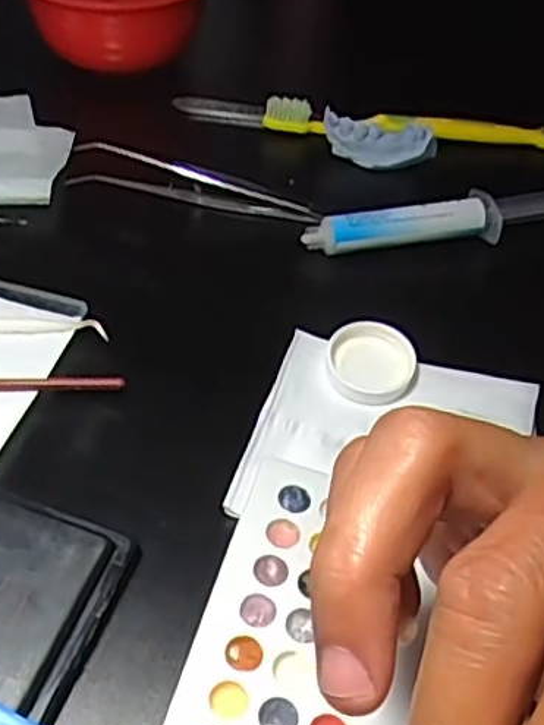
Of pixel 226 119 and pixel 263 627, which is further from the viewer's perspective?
pixel 226 119

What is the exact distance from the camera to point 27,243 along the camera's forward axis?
364mm

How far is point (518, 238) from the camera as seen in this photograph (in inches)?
15.68

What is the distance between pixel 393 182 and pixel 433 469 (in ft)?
1.008

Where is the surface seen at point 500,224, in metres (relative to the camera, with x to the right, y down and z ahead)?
(0.100, -0.060, 0.375)

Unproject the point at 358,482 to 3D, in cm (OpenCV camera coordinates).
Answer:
(1.6, 2.2, 15.0)

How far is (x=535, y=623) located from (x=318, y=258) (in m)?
0.254

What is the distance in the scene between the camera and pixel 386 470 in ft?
0.487

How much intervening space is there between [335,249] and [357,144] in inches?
3.08

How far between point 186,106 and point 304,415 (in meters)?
0.224

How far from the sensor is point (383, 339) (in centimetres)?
32.3

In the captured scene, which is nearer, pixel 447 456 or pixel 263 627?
pixel 447 456

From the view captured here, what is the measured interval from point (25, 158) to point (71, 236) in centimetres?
5.3

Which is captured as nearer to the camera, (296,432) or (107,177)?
(296,432)

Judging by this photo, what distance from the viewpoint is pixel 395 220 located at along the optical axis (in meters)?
0.368

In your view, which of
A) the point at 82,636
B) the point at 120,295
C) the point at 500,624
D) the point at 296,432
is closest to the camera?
the point at 500,624

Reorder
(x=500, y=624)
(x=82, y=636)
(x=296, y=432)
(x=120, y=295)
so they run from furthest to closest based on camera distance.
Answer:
(x=120, y=295) > (x=296, y=432) > (x=82, y=636) > (x=500, y=624)

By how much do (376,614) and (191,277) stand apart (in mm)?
259

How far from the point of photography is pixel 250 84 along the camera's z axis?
63.5 centimetres

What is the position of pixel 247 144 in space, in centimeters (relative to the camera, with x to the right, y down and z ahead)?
(-1.4, -11.8, 45.5)

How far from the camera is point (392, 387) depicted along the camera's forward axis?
31.0 cm

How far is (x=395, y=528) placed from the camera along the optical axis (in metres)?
0.144

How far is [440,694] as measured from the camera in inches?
5.43
